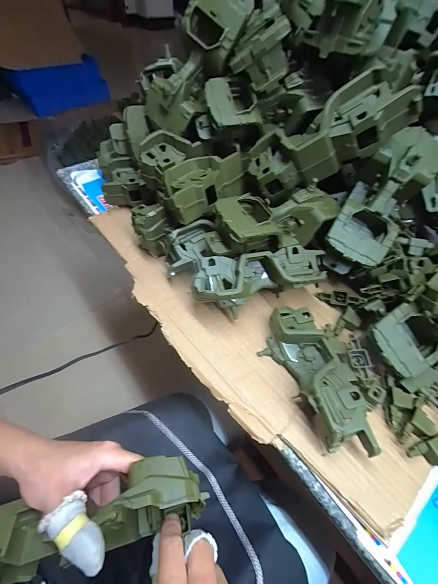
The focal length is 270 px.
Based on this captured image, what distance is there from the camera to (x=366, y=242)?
0.345m

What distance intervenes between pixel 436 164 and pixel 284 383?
1.028 feet

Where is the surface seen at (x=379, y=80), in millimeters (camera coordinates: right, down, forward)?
(169, -222, 304)

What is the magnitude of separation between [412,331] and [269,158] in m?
0.282

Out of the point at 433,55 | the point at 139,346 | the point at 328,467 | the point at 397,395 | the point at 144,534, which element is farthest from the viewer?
the point at 139,346

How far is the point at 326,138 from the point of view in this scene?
317mm

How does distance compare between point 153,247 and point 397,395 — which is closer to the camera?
point 397,395

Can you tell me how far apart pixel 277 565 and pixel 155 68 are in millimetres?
697

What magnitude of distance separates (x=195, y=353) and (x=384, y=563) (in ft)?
0.891

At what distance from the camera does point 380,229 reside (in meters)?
0.355

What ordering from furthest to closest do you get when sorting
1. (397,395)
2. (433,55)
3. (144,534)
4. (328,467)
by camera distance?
(433,55), (397,395), (328,467), (144,534)

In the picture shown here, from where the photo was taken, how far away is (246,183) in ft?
1.379

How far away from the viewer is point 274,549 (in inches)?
12.36

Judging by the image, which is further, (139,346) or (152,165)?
(139,346)

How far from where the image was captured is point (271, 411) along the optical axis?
303mm

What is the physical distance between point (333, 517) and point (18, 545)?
0.278m

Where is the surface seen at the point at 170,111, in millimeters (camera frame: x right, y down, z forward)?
(-69, -254, 402)

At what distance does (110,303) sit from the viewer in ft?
4.199

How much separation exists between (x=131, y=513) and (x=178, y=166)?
0.389 m

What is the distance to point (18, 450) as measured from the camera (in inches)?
8.68

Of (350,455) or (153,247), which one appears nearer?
(350,455)

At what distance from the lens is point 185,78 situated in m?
0.382

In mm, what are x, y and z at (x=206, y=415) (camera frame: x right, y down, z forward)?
(-21, 201, 423)
